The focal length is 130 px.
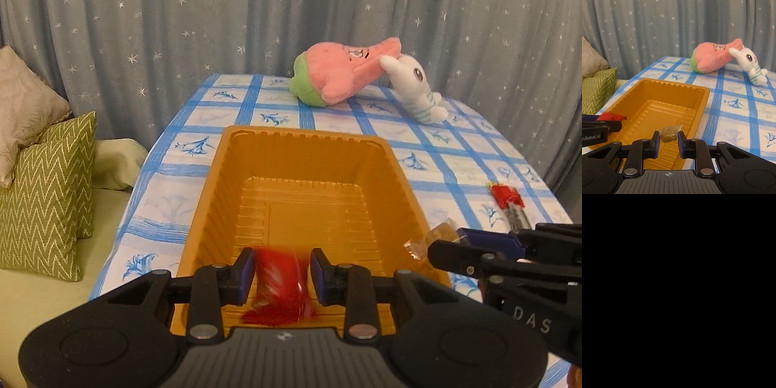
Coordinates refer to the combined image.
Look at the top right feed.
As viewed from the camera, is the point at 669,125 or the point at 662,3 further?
the point at 662,3

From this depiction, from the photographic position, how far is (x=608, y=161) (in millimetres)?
58

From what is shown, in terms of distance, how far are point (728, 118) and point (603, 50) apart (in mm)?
1153

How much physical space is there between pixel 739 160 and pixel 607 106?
41.3 centimetres

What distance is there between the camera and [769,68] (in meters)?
0.60

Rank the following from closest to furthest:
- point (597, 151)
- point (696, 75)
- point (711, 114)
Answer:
1. point (597, 151)
2. point (711, 114)
3. point (696, 75)

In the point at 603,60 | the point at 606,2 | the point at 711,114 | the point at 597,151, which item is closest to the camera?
the point at 597,151

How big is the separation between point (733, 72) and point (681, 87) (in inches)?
13.58

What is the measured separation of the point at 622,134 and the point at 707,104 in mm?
254

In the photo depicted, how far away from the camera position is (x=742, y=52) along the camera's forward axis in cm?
42.8

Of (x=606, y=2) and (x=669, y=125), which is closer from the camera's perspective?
(x=669, y=125)

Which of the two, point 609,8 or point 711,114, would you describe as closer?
point 711,114

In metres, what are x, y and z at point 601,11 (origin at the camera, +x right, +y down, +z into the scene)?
(-0.606, -0.704, 0.737)

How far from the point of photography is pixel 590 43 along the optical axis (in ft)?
3.09

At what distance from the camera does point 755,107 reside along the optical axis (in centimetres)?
35.9

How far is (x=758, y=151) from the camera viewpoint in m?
0.24

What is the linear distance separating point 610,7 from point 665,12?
1.622 ft

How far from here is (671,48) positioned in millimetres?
786

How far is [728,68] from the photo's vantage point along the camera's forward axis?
61.0 cm

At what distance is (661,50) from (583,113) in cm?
67.0

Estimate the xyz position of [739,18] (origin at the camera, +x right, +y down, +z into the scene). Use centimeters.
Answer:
(31.0, -39.3, 51.5)

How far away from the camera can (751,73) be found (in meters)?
0.44

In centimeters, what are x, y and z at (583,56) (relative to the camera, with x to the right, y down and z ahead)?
(-76.1, -34.0, 80.6)
